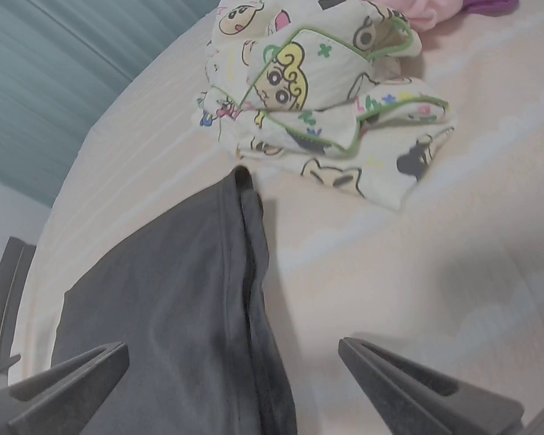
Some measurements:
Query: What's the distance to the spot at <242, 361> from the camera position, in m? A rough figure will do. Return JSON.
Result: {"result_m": 0.11}
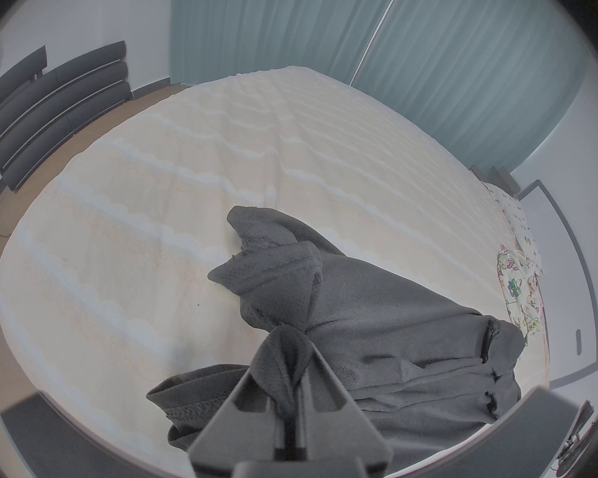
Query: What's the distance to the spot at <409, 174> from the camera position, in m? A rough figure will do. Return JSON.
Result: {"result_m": 0.35}
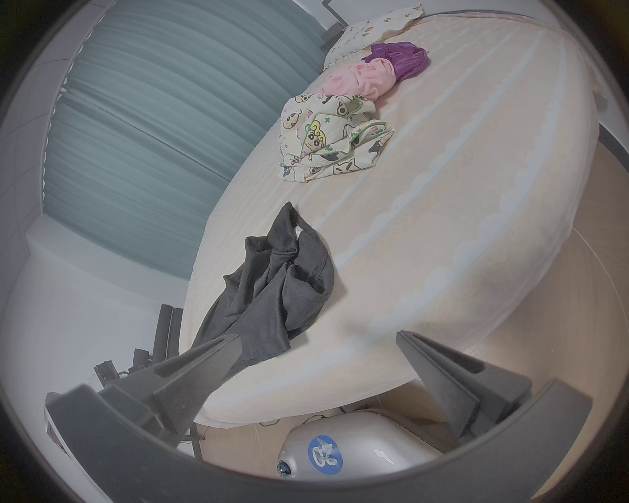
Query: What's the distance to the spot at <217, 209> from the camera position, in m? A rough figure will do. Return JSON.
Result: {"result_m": 1.14}
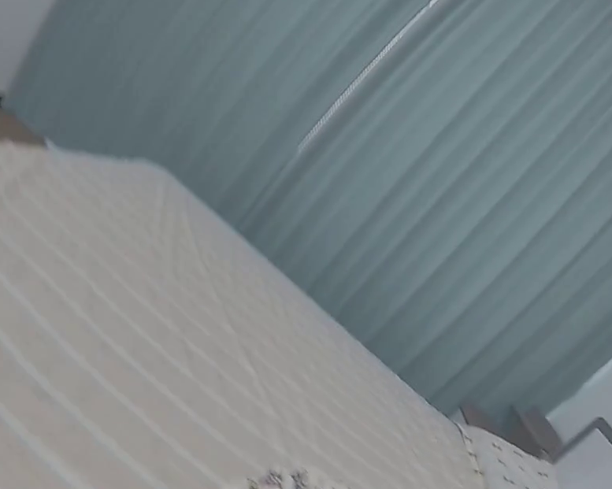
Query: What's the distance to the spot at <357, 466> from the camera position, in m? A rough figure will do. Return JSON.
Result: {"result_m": 0.75}
